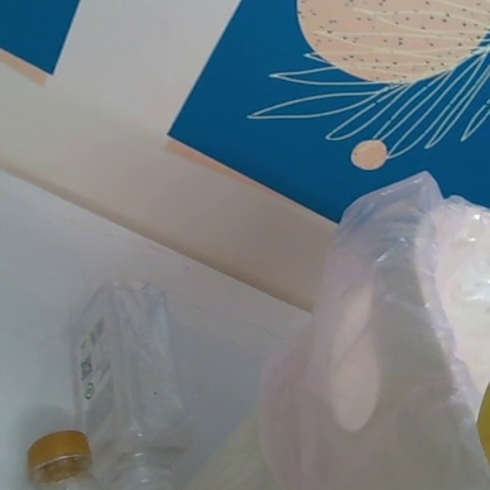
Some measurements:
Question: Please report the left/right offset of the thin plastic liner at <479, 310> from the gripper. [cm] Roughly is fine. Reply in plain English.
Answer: The lateral move that lines the hand up with the thin plastic liner at <479, 310> is 16 cm right.

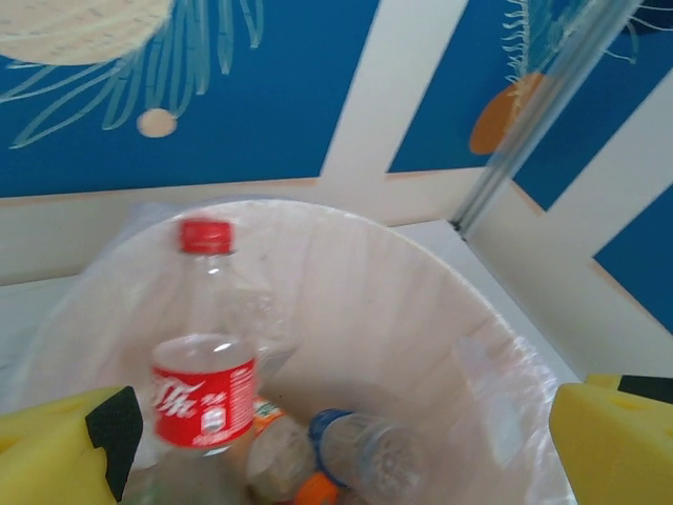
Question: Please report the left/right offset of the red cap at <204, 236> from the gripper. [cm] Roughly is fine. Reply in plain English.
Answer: The lateral move that lines the hand up with the red cap at <204, 236> is 8 cm left.

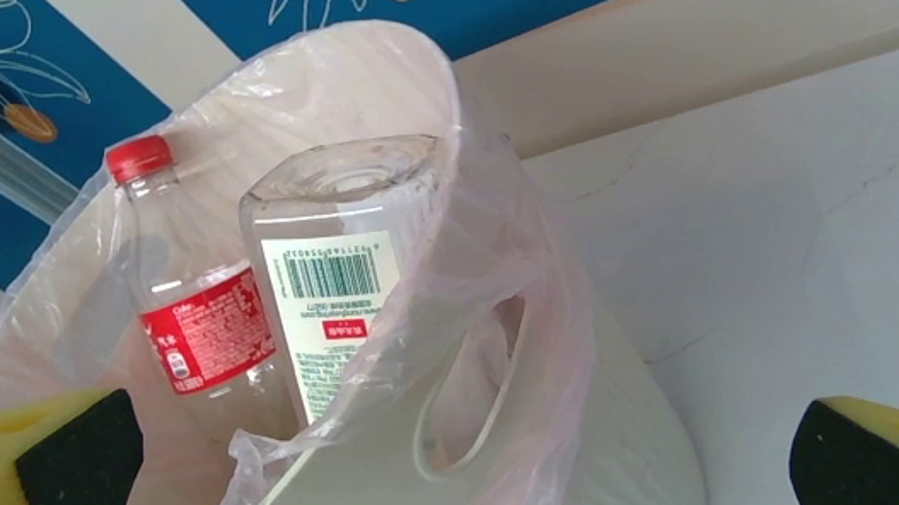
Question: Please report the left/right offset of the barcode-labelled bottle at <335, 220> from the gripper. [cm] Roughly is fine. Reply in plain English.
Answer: The lateral move that lines the hand up with the barcode-labelled bottle at <335, 220> is 3 cm left.

